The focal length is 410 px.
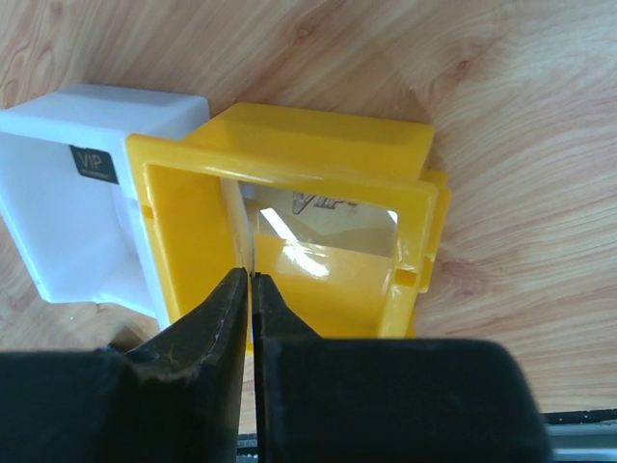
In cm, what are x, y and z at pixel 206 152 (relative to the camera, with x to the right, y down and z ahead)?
(-3.8, -2.9, 15.0)

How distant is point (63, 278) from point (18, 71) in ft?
0.494

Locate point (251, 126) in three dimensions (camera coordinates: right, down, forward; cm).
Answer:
(-2.6, -4.8, 18.6)

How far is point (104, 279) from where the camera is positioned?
1.023 ft

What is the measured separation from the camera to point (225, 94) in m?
0.221

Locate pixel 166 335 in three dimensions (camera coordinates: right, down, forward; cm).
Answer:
(-3.0, 2.2, 8.4)

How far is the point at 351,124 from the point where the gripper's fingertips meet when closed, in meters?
0.088

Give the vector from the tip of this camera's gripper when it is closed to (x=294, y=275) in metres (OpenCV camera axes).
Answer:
(0.013, 0.008, 0.091)

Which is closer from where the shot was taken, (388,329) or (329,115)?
(388,329)

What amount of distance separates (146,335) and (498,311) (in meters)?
0.327

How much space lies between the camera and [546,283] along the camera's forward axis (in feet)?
0.707

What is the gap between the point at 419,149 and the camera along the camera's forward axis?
16.8cm

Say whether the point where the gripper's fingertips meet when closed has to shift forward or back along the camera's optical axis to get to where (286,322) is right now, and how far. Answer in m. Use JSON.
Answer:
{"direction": "back", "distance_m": 0.054}

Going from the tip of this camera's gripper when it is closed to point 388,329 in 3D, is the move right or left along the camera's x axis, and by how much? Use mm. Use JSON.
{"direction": "right", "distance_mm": 52}

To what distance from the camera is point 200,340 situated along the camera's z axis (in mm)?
82

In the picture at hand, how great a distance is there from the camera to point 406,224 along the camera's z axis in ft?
0.438

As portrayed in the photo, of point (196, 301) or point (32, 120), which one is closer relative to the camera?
point (32, 120)

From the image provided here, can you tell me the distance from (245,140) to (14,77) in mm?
225

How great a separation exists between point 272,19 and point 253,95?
0.039 meters

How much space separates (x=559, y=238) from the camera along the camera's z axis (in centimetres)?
20.1

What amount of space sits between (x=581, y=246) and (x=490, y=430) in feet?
0.659

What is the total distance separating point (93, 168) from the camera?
255mm

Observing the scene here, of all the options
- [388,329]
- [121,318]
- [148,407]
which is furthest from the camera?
[121,318]

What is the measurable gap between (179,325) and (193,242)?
0.399 ft

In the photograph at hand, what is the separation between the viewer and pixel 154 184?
0.168 metres

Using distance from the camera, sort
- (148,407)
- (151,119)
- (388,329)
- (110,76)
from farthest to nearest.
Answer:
1. (110,76)
2. (151,119)
3. (388,329)
4. (148,407)

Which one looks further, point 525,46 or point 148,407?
point 525,46
